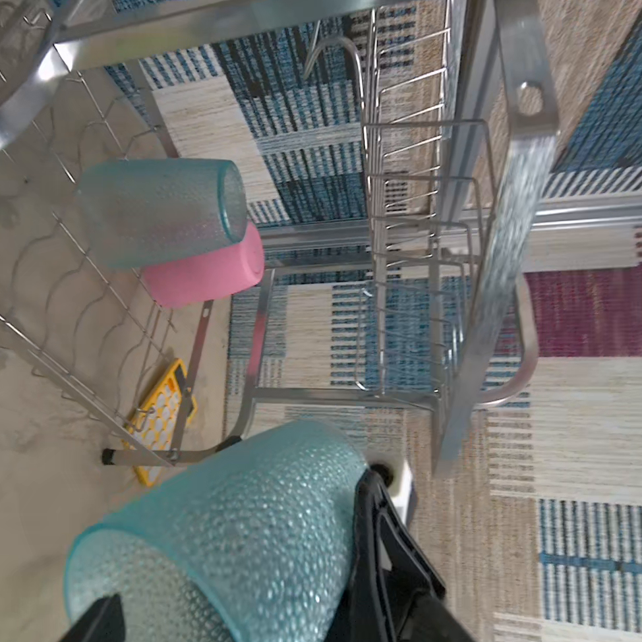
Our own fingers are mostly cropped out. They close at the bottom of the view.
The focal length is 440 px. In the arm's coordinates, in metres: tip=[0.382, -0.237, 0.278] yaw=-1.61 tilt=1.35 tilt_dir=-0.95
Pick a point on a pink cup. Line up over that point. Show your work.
Pink cup: at (208, 273)
Going straight down, the gripper lands: left of the image
Offset right in the image ≈ 0.271 m
Offset up in the image ≈ 0.191 m
Image right, in the arm's axes = (cos(yaw), sin(yaw)) = (cos(-1.61), sin(-1.61)) = (-0.039, -0.999)
Image up, in the arm's axes = (-sin(yaw), cos(yaw)) = (0.999, -0.039)
Move = offset right × image right + offset up × image up = 0.271 × (-0.039, -0.999) + 0.191 × (0.999, -0.039) = (0.180, -0.278) m
New position = tip + move = (0.382, -0.237) + (0.180, -0.278) = (0.562, -0.515) m
Distance to move = √(0.180² + (-0.278)²) = 0.331 m
Lined up before the move (within 0.02 m)? 0.331 ≥ 0.02, so no
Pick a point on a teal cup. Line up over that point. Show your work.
Teal cup: at (159, 211)
Going straight down, the gripper lands: left of the image
Offset right in the image ≈ 0.176 m
Offset up in the image ≈ 0.200 m
Image right, in the arm's axes = (cos(yaw), sin(yaw)) = (cos(-1.61), sin(-1.61)) = (-0.039, -0.999)
Image up, in the arm's axes = (-sin(yaw), cos(yaw)) = (0.999, -0.039)
Move = offset right × image right + offset up × image up = 0.176 × (-0.039, -0.999) + 0.200 × (0.999, -0.039) = (0.193, -0.184) m
New position = tip + move = (0.382, -0.237) + (0.193, -0.184) = (0.575, -0.421) m
Distance to move = √(0.193² + (-0.184)²) = 0.267 m
Lined up before the move (within 0.02 m)? 0.267 ≥ 0.02, so no
